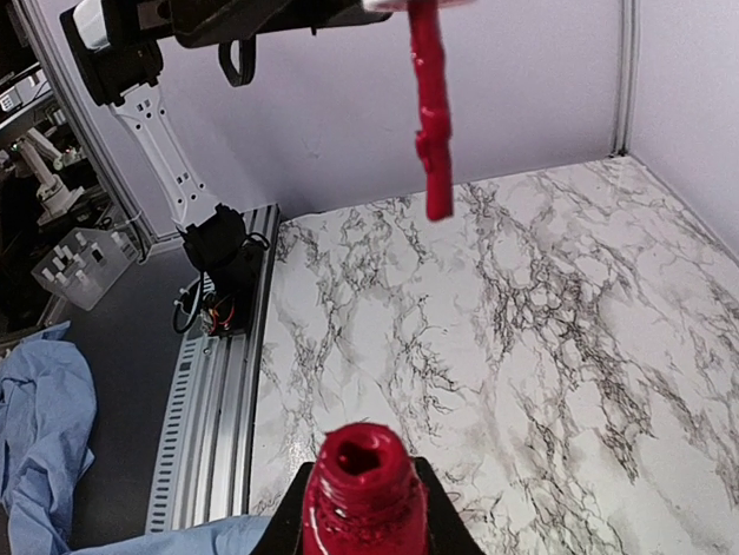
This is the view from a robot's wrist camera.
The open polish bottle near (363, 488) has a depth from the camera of 0.06 meters.
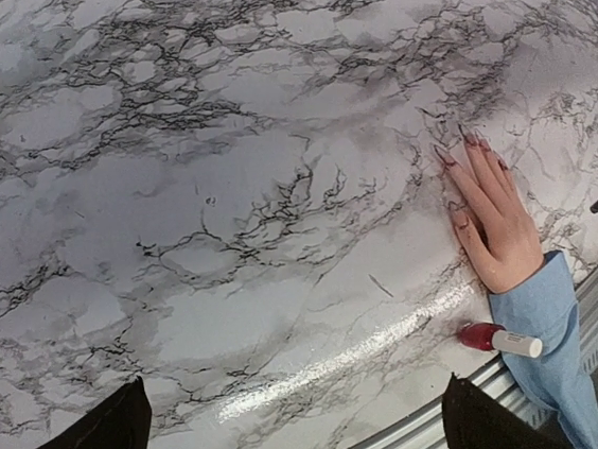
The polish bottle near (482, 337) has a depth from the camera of 0.26 meters.
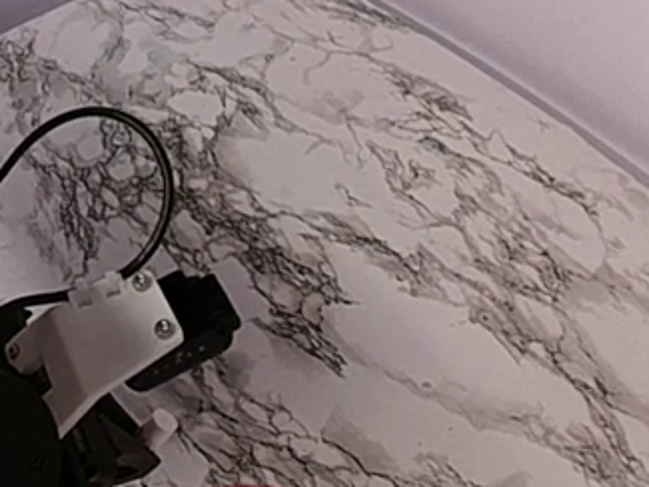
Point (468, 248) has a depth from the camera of 0.51 meters.
